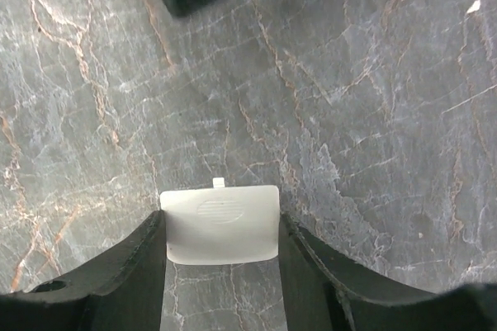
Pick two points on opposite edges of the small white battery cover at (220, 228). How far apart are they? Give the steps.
Real size: about 3.7 cm
Opposite edges: (219, 177), (222, 264)
Size in pixels = sqrt((222 - 219)^2 + (264 - 177)^2) = 87 px
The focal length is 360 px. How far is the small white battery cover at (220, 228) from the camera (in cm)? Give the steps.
Distance = focal length * real size / size in pixels = 360 * 3.7 / 87 = 15.3 cm
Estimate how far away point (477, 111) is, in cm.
19.0
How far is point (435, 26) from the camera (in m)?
0.181
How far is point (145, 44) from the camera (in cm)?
16.9
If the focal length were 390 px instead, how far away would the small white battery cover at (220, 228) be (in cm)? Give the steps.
Distance = focal length * real size / size in pixels = 390 * 3.7 / 87 = 16.6 cm
